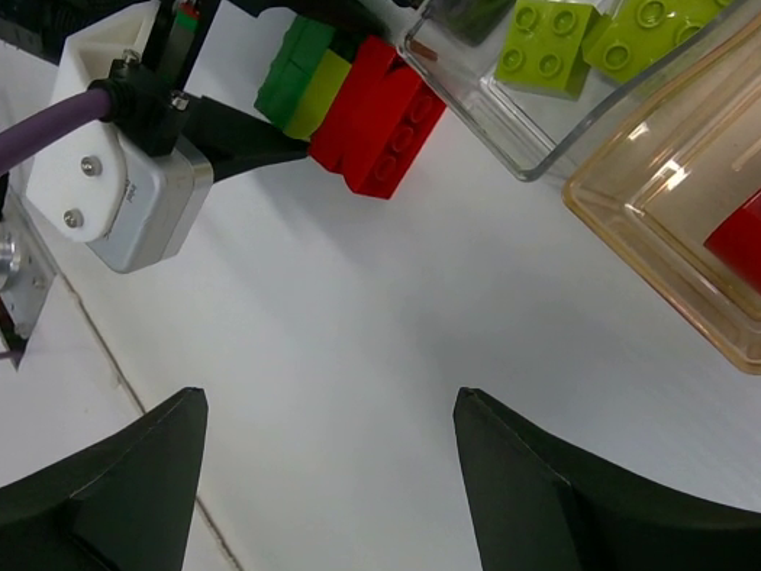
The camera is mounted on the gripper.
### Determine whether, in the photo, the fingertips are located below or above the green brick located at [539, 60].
below

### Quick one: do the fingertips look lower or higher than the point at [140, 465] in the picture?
higher

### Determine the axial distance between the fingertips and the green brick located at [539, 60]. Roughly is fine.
about 14 centimetres

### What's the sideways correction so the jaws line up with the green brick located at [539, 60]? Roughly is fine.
right by 8 centimetres

